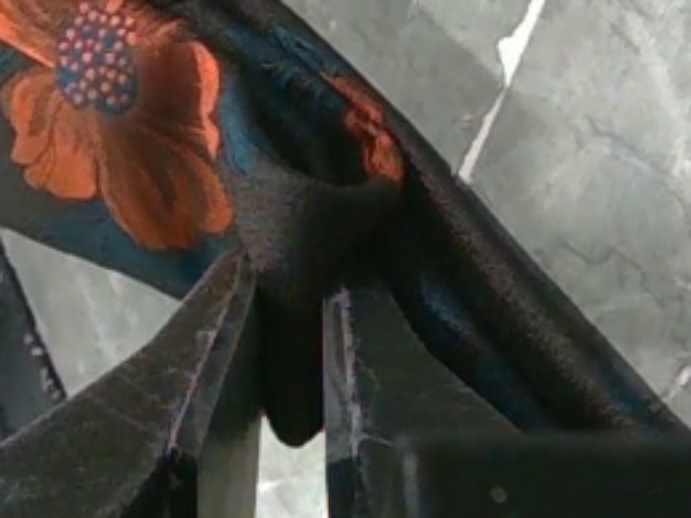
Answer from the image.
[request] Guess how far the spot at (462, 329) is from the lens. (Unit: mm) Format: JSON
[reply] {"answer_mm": 132}
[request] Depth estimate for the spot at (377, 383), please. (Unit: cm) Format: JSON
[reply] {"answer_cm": 9.9}
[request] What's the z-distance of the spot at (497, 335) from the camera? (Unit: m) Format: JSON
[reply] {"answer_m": 0.131}
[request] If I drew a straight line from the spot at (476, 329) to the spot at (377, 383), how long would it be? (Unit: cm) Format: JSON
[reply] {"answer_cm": 3.6}
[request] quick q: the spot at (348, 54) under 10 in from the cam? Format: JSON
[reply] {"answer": true}
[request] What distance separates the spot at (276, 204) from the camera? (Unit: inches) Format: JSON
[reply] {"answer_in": 5.1}
